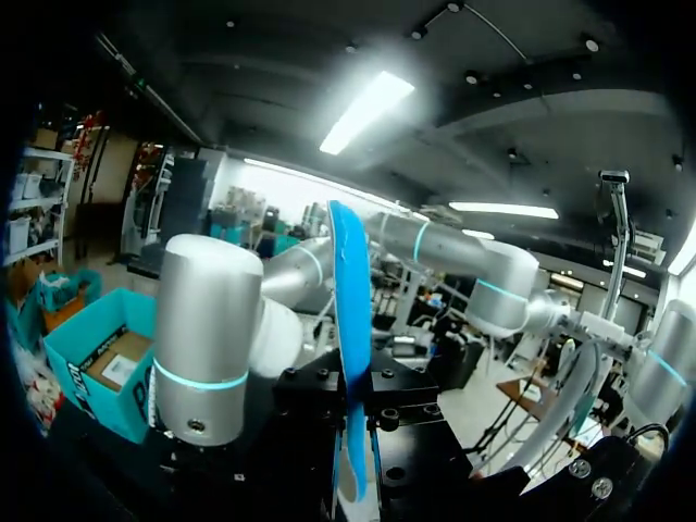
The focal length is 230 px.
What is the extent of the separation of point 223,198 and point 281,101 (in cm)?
235.5

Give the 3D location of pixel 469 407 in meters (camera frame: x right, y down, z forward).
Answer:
(1.148, 1.401, 1.785)

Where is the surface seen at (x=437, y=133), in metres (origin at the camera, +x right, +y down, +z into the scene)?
(1.000, -1.619, 2.301)

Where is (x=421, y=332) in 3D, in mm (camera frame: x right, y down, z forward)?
(694, 673, 2261)

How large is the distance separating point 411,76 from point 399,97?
88.6cm

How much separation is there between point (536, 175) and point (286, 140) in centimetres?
464.4

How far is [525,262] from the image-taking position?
362 mm

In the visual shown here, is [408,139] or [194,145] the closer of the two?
[408,139]

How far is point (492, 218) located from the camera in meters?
4.62

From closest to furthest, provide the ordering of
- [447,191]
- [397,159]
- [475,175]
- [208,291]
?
[208,291]
[475,175]
[397,159]
[447,191]

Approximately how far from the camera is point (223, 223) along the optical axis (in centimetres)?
169.9

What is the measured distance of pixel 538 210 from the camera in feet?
8.93

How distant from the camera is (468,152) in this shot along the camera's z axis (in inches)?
101.75

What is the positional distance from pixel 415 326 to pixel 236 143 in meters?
4.76

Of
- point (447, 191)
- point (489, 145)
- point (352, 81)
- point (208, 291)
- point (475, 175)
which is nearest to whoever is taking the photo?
point (208, 291)

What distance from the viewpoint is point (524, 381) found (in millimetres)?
934

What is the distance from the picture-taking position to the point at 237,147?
3872 millimetres

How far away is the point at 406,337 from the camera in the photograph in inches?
83.33

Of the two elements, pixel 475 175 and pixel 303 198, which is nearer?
pixel 475 175

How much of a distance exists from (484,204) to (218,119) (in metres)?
5.43

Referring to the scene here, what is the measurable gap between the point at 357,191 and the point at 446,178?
1913 millimetres

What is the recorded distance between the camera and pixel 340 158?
4369mm

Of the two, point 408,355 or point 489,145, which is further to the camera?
point 489,145
